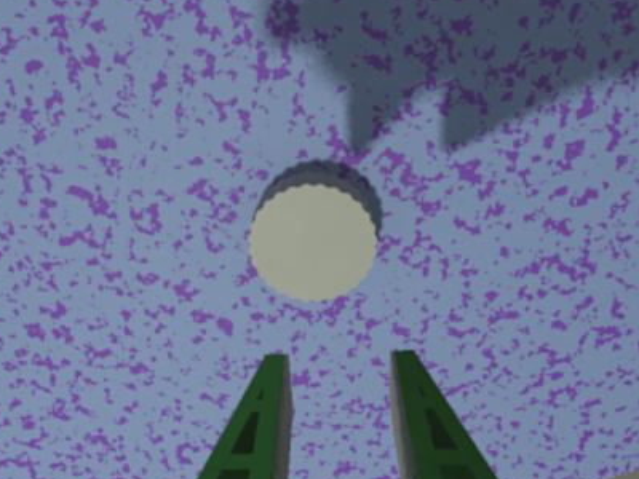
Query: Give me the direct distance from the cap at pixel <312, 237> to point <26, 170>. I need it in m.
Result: Around 0.106m.
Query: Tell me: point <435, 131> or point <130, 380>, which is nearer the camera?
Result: Point <435, 131>.
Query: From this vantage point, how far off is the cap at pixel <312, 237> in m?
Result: Around 0.212m.
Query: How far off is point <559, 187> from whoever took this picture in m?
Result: Around 0.219m.
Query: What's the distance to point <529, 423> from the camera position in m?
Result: Around 0.264m.
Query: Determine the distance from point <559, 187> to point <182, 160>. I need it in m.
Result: Around 0.135m.
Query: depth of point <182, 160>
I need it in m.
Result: Around 0.216m.
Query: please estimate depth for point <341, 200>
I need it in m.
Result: Around 0.206m.
